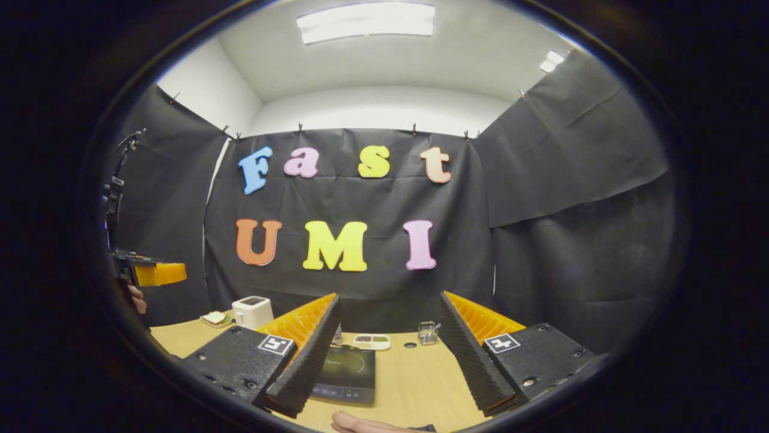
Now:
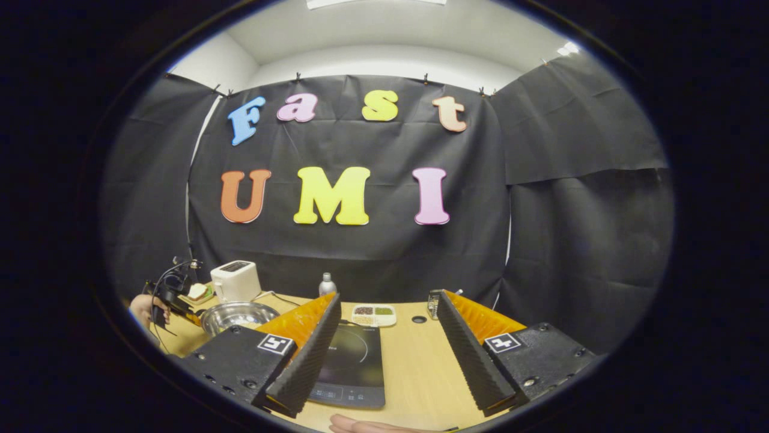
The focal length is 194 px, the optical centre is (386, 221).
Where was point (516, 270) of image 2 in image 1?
[502, 302]
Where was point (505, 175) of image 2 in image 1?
[488, 219]
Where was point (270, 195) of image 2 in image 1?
[281, 243]
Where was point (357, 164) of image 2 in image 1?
[356, 219]
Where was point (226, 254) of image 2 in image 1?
[242, 291]
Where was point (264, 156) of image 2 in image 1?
[274, 207]
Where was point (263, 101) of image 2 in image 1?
[270, 152]
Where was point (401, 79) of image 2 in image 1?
[391, 132]
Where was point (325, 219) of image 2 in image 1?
[330, 266]
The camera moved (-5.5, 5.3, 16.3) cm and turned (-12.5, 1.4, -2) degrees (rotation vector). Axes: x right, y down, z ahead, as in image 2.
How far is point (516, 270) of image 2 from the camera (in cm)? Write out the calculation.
Same point in image 1: (502, 302)
Lens distortion: too large to triangulate
Depth ≈ 77.8 cm
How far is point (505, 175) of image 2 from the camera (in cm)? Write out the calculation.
Same point in image 1: (488, 219)
Lens distortion: too large to triangulate
Depth ≈ 88.0 cm
